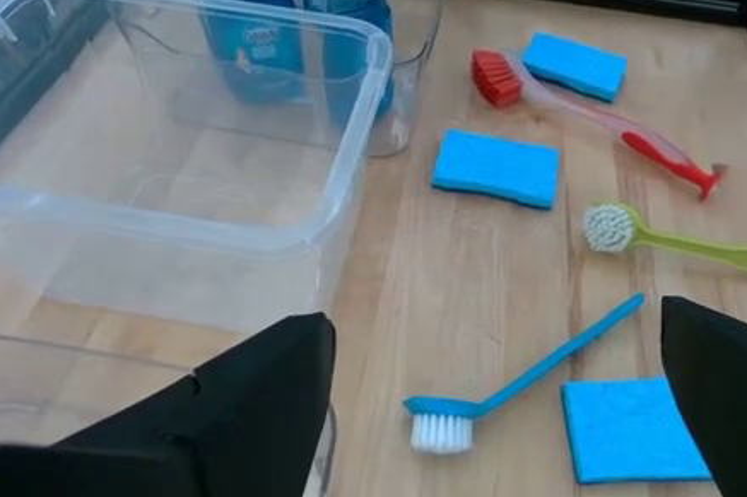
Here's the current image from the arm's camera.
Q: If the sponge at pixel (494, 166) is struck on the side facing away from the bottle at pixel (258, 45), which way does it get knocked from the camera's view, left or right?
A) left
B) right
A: A
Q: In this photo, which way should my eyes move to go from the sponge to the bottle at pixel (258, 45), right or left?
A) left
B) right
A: A
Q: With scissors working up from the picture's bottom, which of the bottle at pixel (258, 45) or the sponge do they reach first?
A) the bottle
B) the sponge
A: B
